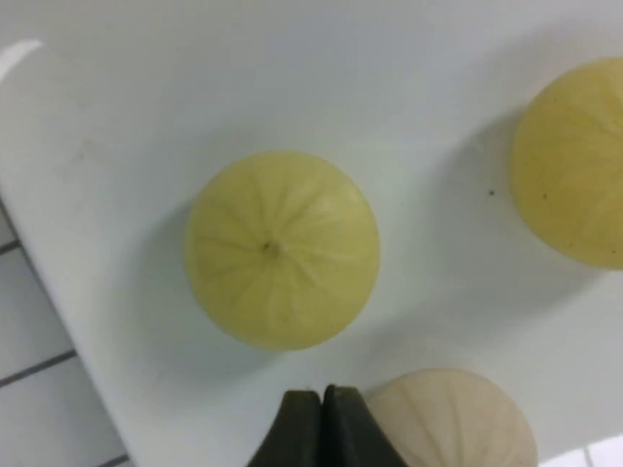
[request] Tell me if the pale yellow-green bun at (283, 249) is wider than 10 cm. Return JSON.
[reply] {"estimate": false}
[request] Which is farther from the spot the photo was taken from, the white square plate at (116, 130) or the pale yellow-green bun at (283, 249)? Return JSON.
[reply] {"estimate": "white square plate"}
